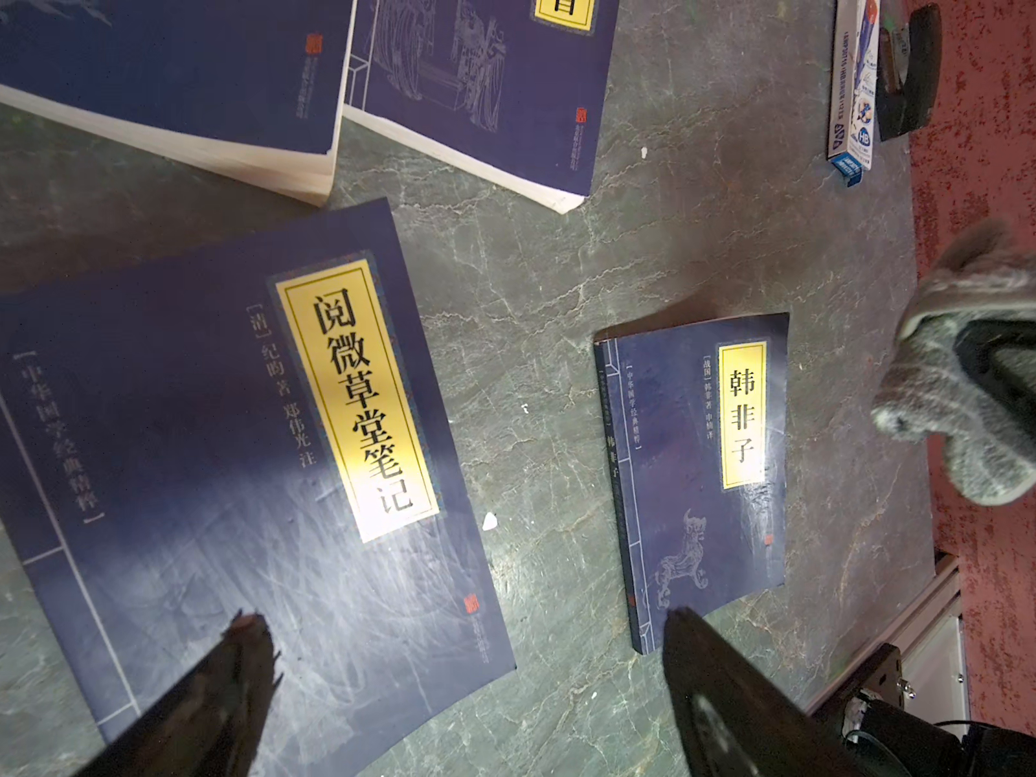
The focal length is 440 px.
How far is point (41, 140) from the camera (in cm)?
14.5
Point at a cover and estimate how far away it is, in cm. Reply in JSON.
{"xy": [489, 74], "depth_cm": 21.5}
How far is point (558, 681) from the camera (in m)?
0.247
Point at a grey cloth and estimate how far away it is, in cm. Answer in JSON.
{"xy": [976, 281], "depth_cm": 17.9}
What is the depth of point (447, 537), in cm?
17.0
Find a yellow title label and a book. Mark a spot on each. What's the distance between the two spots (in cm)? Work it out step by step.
Yellow title label: at (333, 311), depth ≈ 14.5 cm
Book: at (199, 414), depth ≈ 13.7 cm
Difference in the image plane ≈ 5.0 cm
Depth difference = 14.5 - 13.7 = 0.8 cm
Distance = sqrt(difference in the image plane^2 + depth difference^2) = sqrt(5.0^2 + 0.8^2) = 5.1 cm
